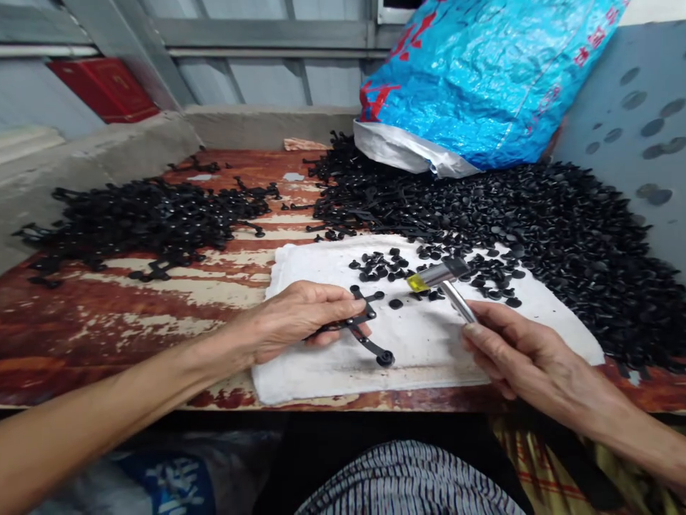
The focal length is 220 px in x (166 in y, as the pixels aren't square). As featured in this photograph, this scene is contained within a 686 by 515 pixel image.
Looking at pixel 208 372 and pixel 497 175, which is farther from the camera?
pixel 497 175

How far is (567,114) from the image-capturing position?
39.5 centimetres

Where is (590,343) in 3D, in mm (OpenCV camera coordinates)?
(260, 120, 203)

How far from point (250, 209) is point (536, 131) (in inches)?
21.89

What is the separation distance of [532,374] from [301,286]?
0.188m

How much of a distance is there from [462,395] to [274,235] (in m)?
0.384

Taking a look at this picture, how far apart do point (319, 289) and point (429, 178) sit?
1.266ft

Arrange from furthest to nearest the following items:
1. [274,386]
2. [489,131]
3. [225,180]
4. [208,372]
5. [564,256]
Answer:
[225,180] > [489,131] > [564,256] > [274,386] > [208,372]

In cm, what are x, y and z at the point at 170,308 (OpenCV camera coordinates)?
(-21.7, 8.7, 31.2)

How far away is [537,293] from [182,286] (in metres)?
0.470

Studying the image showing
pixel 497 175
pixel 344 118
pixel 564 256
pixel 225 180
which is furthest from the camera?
pixel 344 118

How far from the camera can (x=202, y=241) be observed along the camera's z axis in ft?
1.279

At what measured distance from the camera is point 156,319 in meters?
0.302

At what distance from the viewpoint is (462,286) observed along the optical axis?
0.272 m

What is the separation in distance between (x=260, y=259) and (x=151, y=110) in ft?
2.192

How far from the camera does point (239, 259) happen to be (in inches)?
14.49

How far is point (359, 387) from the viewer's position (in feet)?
0.687

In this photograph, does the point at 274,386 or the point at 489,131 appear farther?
the point at 489,131

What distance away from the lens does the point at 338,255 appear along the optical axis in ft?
1.085

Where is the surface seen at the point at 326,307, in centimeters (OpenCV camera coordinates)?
(-1.3, 5.4, 18.5)

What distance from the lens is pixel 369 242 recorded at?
13.18 inches

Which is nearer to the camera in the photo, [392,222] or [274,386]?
[274,386]

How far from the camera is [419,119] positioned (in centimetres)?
37.1
